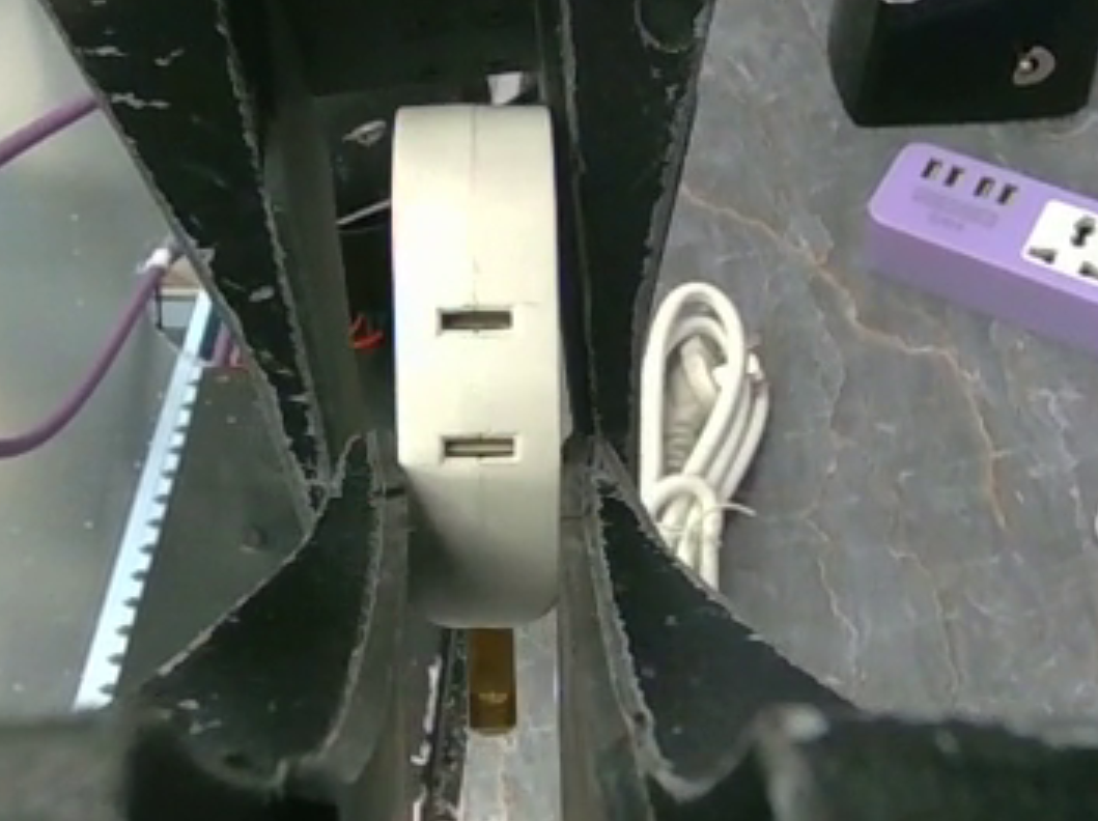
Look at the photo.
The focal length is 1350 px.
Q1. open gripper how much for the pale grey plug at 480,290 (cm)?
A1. About 1.6 centimetres

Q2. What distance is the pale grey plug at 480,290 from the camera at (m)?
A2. About 0.135 metres

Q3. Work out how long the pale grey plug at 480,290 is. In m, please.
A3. About 0.054 metres

